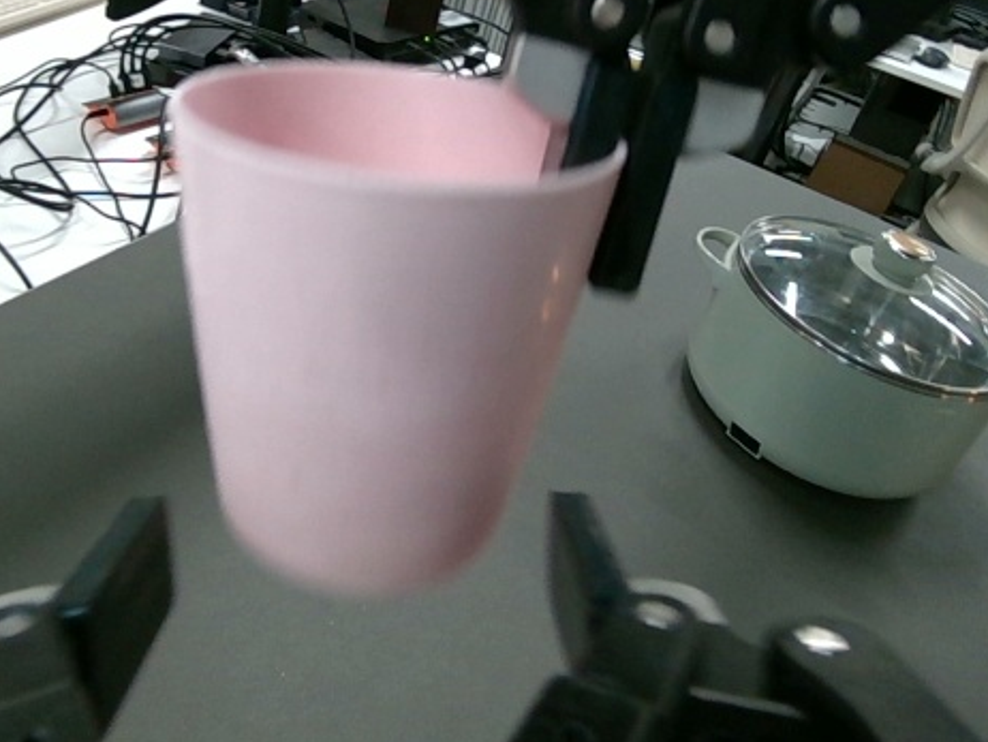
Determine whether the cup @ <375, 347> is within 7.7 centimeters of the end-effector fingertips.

Yes

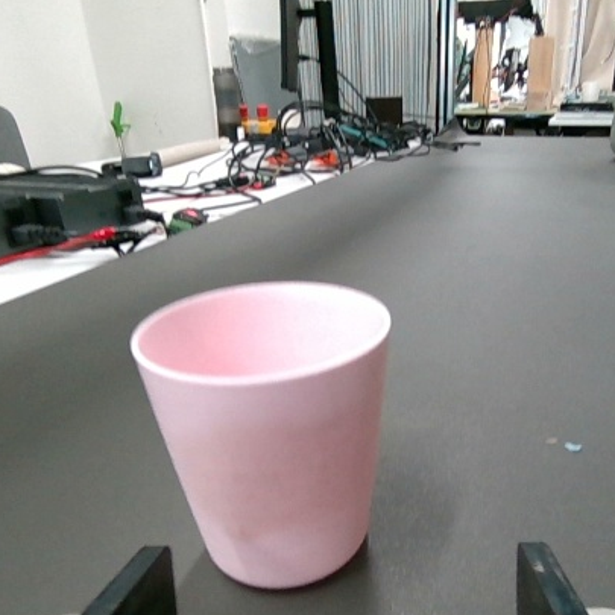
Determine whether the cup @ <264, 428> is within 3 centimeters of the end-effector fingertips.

No

